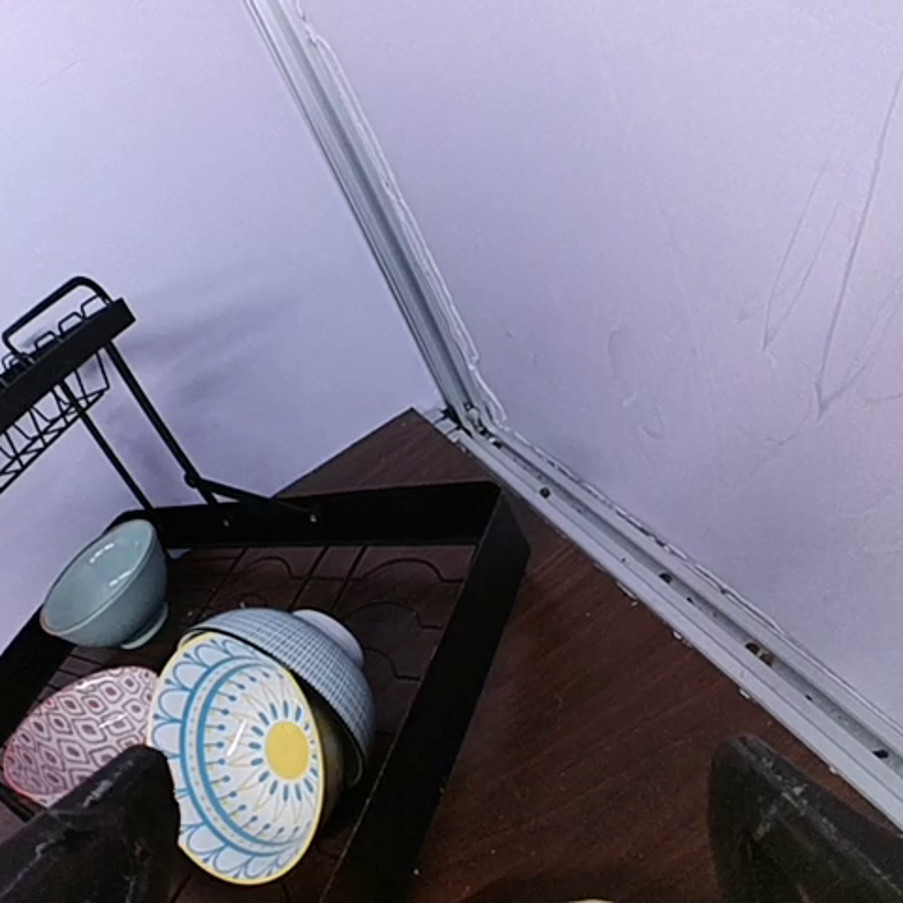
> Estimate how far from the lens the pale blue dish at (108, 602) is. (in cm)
39.3 cm
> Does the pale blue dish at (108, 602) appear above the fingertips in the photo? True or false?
True
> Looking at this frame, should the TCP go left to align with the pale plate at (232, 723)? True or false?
True
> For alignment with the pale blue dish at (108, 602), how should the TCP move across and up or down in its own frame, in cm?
Left 22.5 cm / down 16.7 cm
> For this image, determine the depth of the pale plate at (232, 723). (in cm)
30.1 cm
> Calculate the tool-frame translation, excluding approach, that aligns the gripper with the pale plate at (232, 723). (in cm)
Left 10.6 cm / down 16.4 cm
